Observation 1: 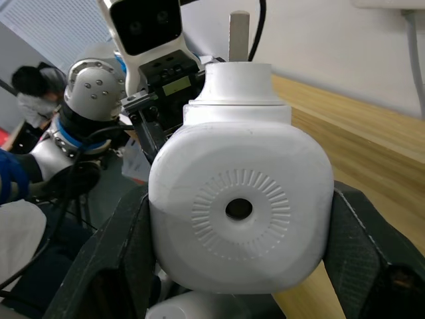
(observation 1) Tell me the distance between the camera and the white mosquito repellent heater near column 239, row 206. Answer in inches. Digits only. 3.2
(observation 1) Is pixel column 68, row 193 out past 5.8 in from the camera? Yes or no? yes
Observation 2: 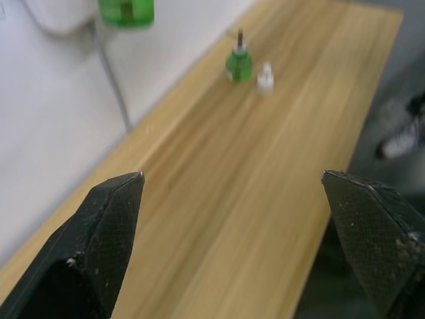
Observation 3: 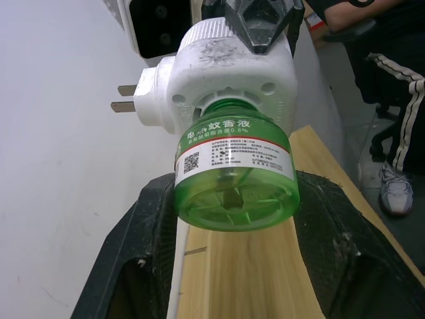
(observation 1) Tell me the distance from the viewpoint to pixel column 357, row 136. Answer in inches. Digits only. 15.4
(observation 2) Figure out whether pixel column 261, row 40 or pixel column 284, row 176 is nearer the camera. pixel column 284, row 176
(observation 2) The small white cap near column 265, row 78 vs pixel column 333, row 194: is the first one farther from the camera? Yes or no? yes
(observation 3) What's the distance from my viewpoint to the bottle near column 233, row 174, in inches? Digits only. 2.8
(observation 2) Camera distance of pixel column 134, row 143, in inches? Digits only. 15.9
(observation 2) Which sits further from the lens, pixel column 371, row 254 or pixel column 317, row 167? pixel column 317, row 167
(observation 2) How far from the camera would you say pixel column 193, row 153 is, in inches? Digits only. 15.3
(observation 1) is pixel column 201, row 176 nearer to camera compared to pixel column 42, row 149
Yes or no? yes
